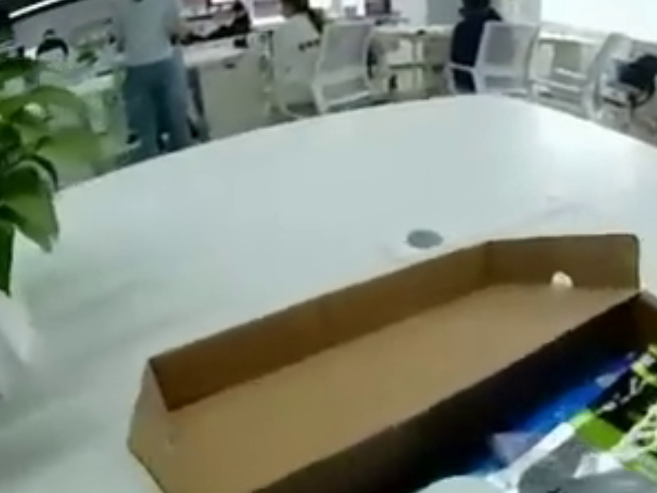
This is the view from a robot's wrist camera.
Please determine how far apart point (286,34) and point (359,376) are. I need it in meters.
Around 2.825 m

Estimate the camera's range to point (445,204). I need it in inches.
Around 22.8 in

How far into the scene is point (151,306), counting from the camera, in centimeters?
Around 44.6 cm

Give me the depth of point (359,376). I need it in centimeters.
Around 26.8 cm

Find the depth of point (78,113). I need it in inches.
Around 16.6 in

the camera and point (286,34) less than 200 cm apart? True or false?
False

